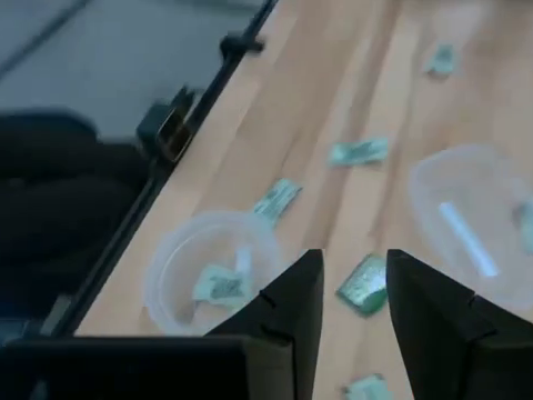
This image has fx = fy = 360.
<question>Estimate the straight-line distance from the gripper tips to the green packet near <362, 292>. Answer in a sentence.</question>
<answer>The Euclidean distance from the gripper fingertips to the green packet near <362, 292> is 21.3 cm.</answer>
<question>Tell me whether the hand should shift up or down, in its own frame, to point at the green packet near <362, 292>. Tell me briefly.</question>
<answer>Go down.</answer>
